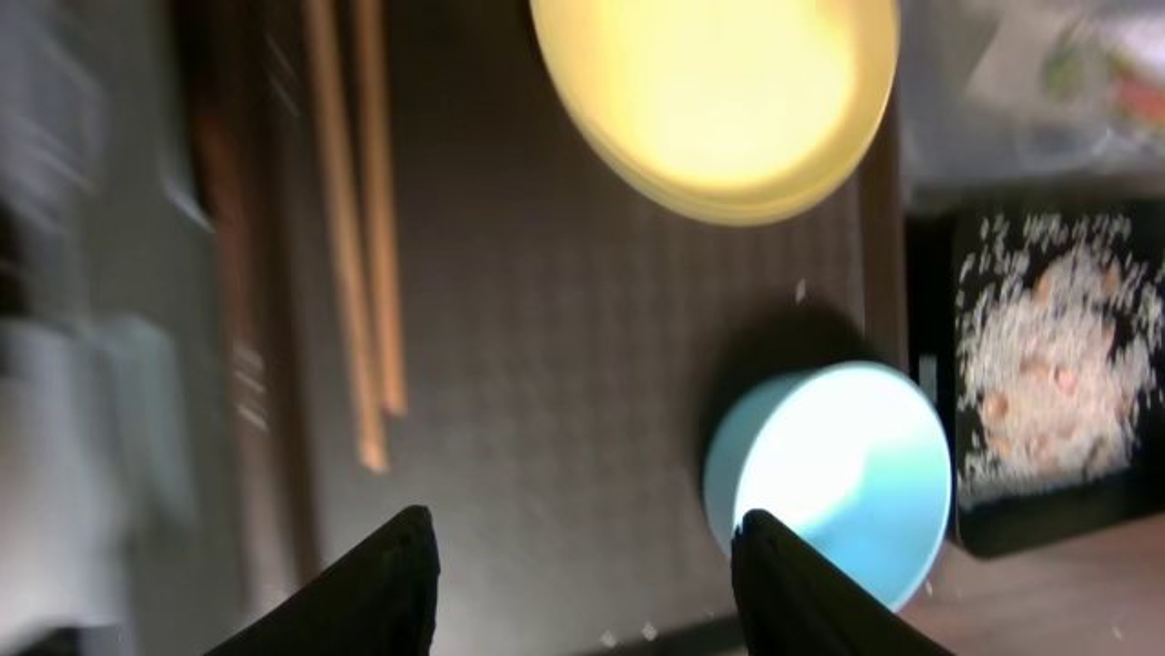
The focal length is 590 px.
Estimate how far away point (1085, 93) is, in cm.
33.7
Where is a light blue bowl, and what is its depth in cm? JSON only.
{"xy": [830, 456], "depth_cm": 30.6}
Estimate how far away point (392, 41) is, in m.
0.231
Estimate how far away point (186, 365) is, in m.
0.189
